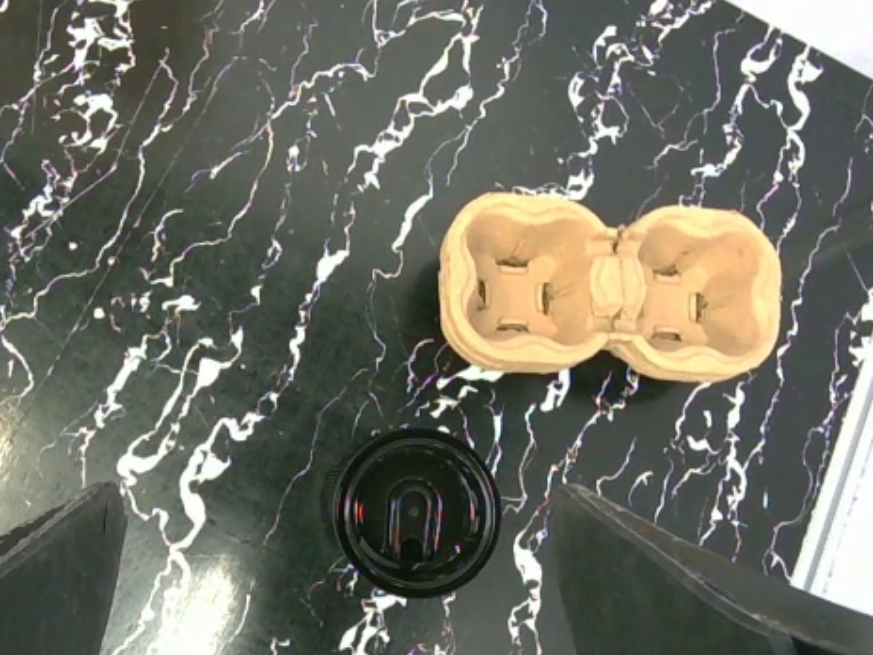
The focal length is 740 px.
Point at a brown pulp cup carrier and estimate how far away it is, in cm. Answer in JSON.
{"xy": [676, 290], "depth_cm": 49.9}
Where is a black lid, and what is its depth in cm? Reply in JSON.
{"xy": [412, 507], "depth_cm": 40.5}
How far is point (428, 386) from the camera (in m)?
0.498
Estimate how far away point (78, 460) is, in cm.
46.3
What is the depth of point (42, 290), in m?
0.476
